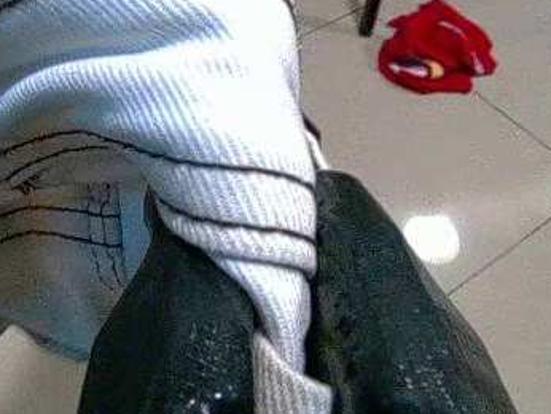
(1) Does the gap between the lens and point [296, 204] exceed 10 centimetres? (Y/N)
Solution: N.
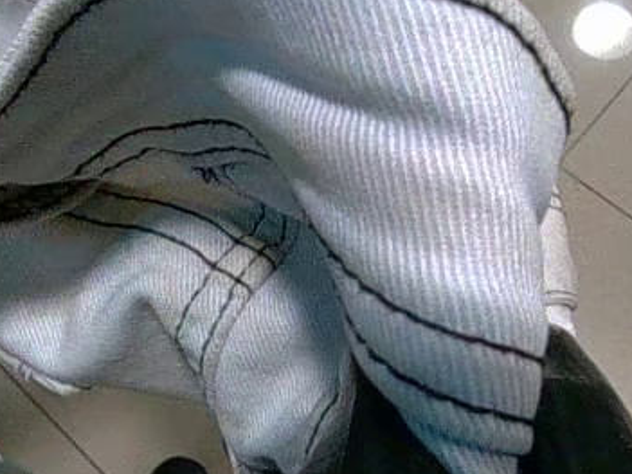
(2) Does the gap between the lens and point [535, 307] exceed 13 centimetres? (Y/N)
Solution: N.
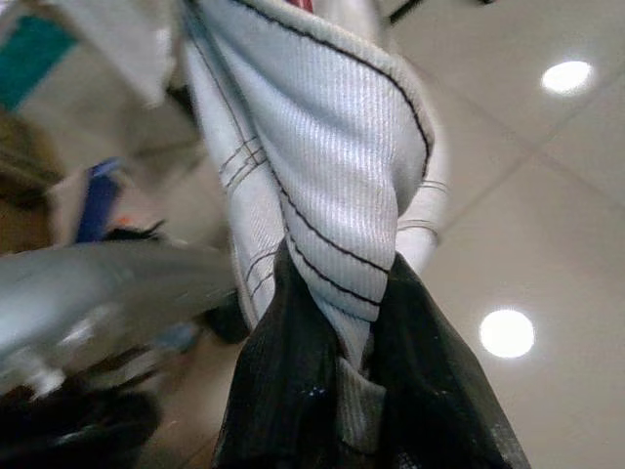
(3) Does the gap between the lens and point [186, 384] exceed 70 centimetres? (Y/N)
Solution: Y.
